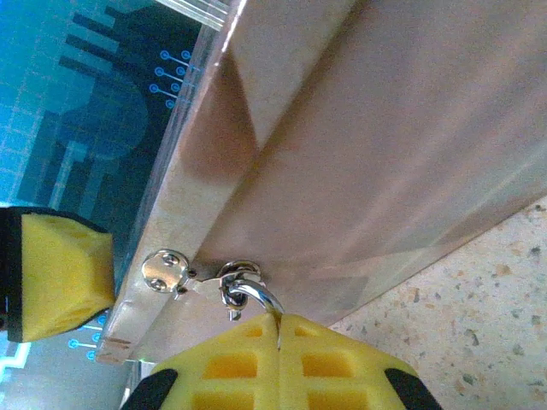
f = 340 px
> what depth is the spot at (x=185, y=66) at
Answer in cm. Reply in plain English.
Looking through the camera, the spot at (x=185, y=66) is about 72 cm away.
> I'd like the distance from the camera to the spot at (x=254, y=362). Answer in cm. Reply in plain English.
The spot at (x=254, y=362) lies at roughly 7 cm from the camera.
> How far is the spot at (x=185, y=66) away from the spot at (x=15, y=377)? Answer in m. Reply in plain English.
The estimated distance from the spot at (x=15, y=377) to the spot at (x=185, y=66) is 0.70 m.
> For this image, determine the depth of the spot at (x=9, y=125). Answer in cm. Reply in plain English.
Relative to the camera, the spot at (x=9, y=125) sits at a depth of 61 cm.
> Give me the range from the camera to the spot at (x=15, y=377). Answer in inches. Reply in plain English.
The spot at (x=15, y=377) sits 25 in from the camera.
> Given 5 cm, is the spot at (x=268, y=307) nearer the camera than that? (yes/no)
No.
